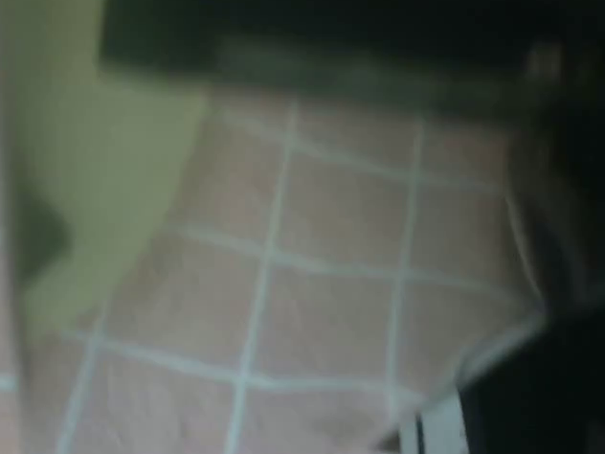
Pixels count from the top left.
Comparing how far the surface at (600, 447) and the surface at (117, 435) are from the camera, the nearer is the surface at (600, 447).
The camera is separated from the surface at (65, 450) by 22.6 centimetres.
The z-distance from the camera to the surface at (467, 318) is 27.3 centimetres.
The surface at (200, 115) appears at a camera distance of 28.2 centimetres.
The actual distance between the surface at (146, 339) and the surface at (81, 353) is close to 1.9 centimetres.
